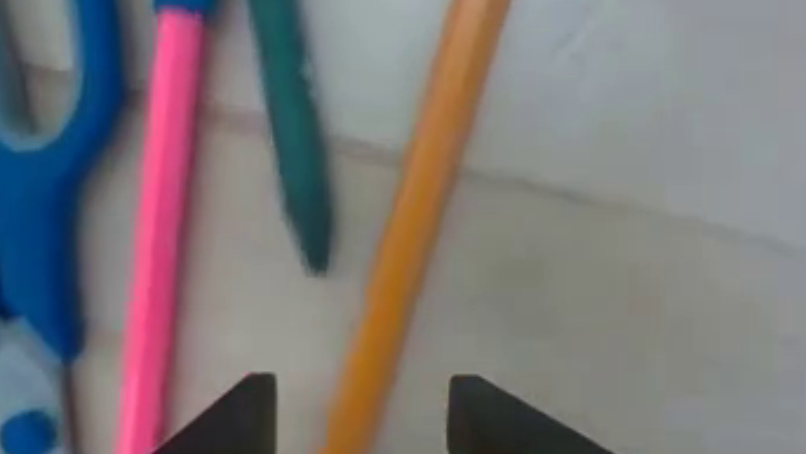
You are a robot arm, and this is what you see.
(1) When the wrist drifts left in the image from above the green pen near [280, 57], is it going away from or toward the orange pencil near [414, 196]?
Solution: away from
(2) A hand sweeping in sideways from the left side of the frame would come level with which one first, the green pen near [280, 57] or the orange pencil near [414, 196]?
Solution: the green pen
